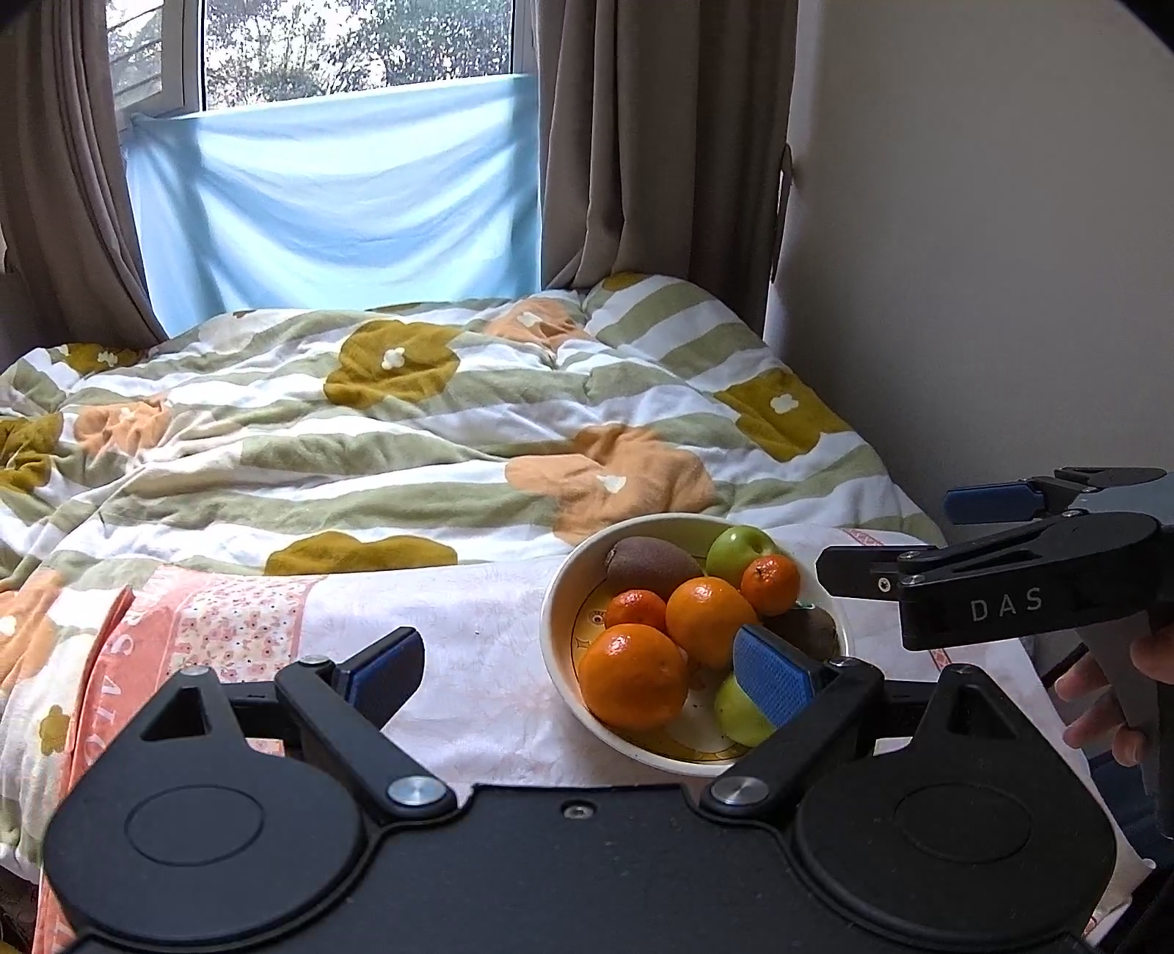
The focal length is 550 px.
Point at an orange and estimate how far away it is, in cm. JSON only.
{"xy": [633, 677], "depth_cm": 27.3}
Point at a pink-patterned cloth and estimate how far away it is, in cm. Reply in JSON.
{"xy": [230, 624], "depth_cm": 33.6}
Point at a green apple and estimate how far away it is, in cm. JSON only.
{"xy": [739, 544], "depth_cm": 35.1}
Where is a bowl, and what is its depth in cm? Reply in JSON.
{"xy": [690, 746], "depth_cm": 29.1}
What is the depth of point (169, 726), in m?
0.07
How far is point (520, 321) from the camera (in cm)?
110.3
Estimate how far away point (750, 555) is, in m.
0.34
